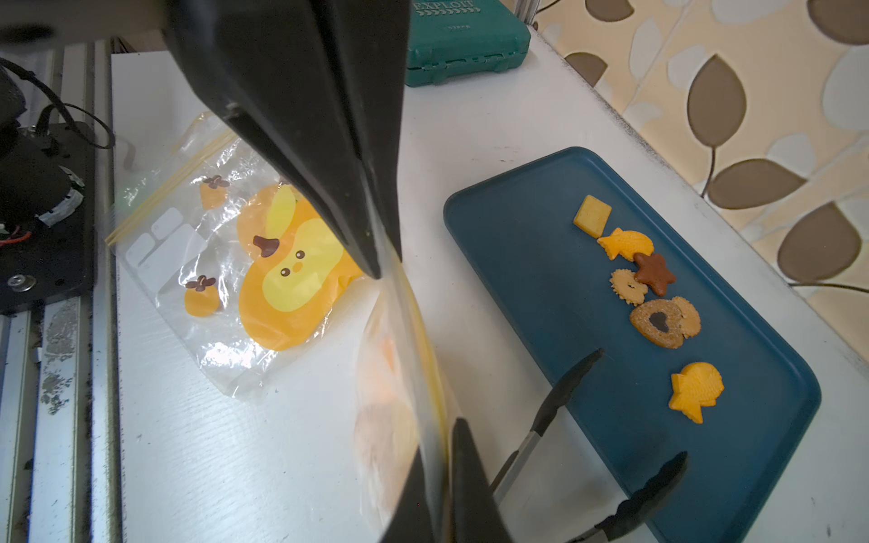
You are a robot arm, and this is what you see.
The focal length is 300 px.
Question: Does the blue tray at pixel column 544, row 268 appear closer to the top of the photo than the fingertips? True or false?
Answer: True.

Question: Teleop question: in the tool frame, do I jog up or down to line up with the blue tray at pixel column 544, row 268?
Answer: To aim directly at the blue tray at pixel column 544, row 268, the end effector must shift, in its own frame, down.

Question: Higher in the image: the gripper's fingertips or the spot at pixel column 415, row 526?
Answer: In the image, the gripper's fingertips appear higher than the spot at pixel column 415, row 526.

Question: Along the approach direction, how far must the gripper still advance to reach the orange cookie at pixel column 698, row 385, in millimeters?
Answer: Something like 156 millimeters.

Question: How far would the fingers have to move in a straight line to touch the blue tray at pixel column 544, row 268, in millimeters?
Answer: About 279 millimeters from the blue tray at pixel column 544, row 268.

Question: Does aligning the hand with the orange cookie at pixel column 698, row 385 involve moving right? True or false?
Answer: true

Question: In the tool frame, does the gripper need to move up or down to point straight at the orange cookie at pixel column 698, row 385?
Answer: To aim directly at the orange cookie at pixel column 698, row 385, the end effector must shift, in its own frame, down.

